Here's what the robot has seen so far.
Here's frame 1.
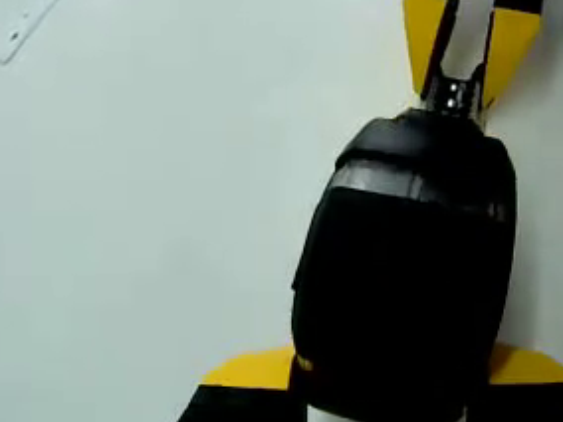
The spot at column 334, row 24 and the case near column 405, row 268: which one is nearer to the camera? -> Closer: the case near column 405, row 268
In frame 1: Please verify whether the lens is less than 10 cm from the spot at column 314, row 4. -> no
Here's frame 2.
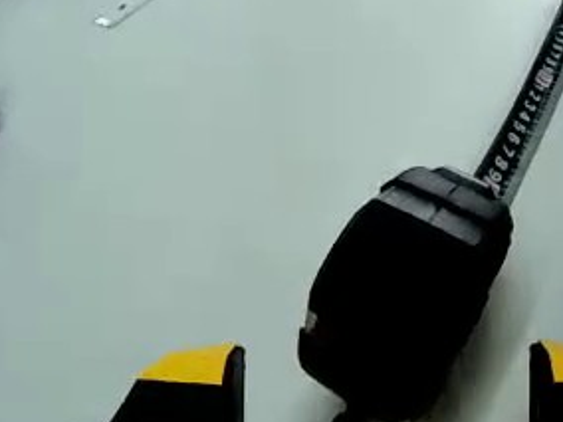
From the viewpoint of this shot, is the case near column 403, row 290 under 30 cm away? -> yes
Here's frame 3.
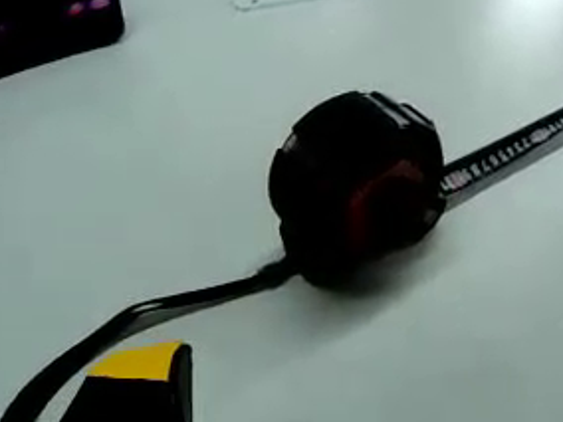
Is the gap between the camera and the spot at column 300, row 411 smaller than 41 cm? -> yes
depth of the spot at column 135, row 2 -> Close to 60.0 cm.
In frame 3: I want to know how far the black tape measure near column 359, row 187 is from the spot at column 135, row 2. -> About 60.4 cm apart.
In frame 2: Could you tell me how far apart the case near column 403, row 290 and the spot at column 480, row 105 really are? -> Just about 18.5 cm.
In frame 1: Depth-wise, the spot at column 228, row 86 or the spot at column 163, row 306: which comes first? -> The spot at column 163, row 306 is the nearer one.
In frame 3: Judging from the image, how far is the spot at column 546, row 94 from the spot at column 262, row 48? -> I'd say 31.0 cm.
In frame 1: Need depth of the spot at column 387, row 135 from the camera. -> About 8.4 cm.
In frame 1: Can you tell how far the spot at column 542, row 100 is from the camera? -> Its depth is about 17.2 cm.
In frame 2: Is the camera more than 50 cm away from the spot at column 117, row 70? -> no
